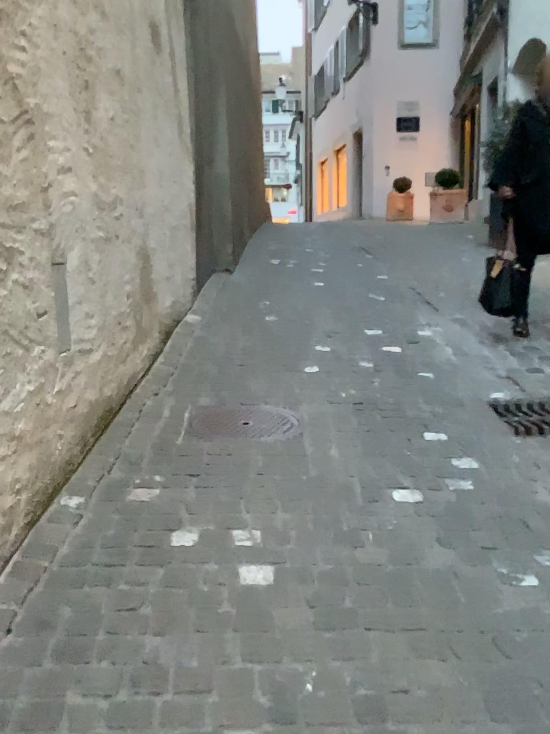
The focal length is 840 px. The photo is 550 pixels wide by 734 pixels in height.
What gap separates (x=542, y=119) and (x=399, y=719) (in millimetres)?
3968

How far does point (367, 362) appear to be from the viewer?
4.48 m

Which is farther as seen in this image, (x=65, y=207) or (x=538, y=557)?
(x=65, y=207)

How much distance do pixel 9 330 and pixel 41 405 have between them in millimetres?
326

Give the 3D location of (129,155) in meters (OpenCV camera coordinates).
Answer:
(-0.67, -0.97, 3.93)

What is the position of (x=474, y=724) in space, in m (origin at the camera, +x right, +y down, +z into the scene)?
(0.41, 0.73, 1.70)

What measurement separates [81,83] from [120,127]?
2.16ft

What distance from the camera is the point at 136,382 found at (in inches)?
158

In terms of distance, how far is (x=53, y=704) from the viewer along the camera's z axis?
1742mm

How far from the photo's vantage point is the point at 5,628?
6.56 ft

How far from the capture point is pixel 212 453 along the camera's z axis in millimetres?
3162

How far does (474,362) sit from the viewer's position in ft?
14.8

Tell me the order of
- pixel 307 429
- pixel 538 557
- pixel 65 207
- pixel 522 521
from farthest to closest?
pixel 307 429, pixel 65 207, pixel 522 521, pixel 538 557

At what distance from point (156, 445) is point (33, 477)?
0.80 metres

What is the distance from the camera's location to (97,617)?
2.07m

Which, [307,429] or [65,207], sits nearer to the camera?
[65,207]

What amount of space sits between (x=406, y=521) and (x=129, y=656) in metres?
1.04

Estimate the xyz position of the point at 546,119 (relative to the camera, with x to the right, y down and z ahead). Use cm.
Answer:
(155, -142, 478)

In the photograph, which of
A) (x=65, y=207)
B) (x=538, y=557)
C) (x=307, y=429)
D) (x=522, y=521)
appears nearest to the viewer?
(x=538, y=557)

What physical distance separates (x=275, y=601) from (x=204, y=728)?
511 mm

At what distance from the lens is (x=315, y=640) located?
198 cm

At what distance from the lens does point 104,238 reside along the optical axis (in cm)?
341
